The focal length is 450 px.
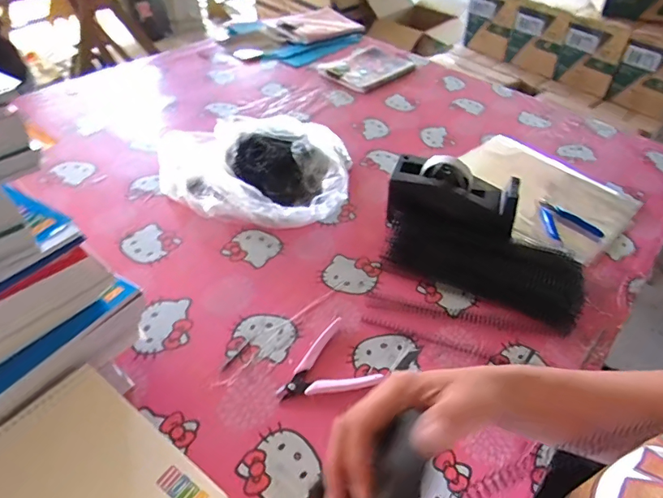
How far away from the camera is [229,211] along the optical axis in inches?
28.81

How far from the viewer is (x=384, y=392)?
279 millimetres

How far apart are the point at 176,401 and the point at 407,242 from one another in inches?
14.37

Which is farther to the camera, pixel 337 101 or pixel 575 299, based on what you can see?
pixel 337 101

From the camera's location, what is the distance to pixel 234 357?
0.57 meters

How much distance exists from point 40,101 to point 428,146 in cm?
84.0

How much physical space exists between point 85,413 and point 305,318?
10.28 inches

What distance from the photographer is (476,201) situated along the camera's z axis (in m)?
0.66

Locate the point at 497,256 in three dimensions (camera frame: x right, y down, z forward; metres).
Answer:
(0.242, 0.011, 0.633)

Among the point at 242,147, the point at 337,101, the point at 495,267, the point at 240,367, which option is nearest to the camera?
the point at 240,367

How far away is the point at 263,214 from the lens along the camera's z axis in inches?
27.91

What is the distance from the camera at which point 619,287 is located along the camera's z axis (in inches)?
24.79

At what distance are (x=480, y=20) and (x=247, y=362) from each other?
2.21m

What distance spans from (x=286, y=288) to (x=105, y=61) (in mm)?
2001

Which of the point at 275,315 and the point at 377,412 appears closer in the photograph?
the point at 377,412

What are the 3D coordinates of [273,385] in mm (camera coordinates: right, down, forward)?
(-67, 161, 545)

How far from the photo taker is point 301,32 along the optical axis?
4.085 ft

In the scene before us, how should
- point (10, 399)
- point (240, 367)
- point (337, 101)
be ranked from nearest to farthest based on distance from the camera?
point (10, 399), point (240, 367), point (337, 101)

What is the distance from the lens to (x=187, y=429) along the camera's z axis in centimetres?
51.4

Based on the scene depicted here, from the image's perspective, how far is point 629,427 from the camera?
30.9 cm

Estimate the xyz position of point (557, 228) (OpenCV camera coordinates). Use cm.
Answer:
(38.4, -3.4, 72.8)

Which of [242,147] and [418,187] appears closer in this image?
[418,187]

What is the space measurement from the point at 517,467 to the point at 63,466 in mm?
437
